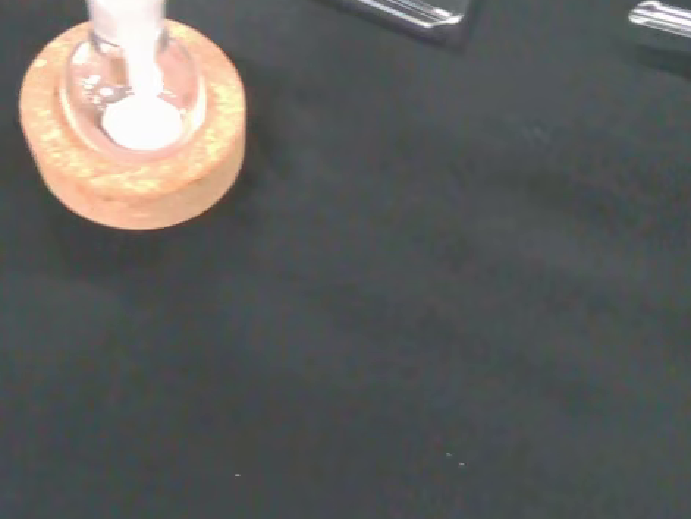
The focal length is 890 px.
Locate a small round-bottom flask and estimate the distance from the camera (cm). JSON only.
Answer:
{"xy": [134, 94], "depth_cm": 31.7}

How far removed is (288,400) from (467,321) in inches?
2.98

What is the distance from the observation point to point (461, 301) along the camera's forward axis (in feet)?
1.145

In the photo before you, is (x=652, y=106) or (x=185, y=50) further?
(x=652, y=106)

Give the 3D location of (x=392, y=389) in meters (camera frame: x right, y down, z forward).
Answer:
(0.017, 0.048, 0.331)

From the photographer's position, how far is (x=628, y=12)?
1.381ft

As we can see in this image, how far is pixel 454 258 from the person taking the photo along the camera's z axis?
14.01 inches

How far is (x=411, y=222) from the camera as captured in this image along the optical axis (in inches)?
14.16

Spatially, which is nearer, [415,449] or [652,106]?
[415,449]

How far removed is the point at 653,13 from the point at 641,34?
11 millimetres

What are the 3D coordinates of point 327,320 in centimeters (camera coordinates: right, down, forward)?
(-0.7, 2.3, 33.8)

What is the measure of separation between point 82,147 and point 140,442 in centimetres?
10.5

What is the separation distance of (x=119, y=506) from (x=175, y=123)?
0.438ft

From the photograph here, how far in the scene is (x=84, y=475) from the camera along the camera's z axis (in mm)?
305

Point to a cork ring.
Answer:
(134,176)

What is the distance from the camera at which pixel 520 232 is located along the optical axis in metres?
0.365

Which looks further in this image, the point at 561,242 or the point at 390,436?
the point at 561,242

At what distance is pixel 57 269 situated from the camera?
1.087ft

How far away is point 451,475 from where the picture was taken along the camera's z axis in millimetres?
322
